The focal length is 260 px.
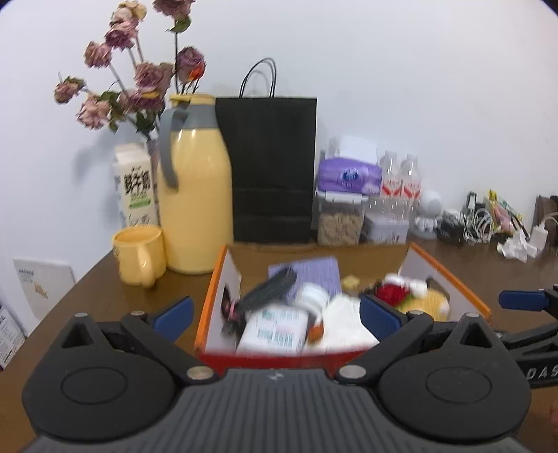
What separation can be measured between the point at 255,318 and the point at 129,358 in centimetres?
21.3

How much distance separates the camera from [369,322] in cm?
12.3

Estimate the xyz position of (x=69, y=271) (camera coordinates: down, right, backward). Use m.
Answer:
(0.141, -0.761, -0.724)

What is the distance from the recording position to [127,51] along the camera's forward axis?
0.50 m

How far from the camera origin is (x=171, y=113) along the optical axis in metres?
0.33

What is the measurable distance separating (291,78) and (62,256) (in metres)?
0.95

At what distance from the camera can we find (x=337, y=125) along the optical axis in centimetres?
61.5

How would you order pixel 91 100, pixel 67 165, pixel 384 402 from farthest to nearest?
pixel 67 165, pixel 91 100, pixel 384 402

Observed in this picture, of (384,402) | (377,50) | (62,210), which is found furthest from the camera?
(62,210)

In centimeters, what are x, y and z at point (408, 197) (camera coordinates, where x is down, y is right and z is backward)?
(-9.6, 35.3, -63.6)

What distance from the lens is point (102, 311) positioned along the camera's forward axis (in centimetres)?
32.4

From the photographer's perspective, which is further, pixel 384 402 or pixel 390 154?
pixel 390 154

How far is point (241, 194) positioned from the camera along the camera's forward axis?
561mm

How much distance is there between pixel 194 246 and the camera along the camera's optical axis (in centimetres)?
43.7

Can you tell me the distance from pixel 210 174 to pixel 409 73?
613mm

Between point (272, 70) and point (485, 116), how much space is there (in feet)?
2.33

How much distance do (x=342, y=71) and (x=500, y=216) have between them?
69.0 centimetres

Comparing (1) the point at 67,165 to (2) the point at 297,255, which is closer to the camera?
(2) the point at 297,255

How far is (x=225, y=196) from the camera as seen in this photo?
0.45m

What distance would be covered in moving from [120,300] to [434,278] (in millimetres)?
499

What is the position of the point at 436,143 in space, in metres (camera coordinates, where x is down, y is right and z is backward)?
(-0.264, 0.467, -0.634)

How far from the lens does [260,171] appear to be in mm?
547

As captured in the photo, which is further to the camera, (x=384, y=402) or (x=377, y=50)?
(x=377, y=50)
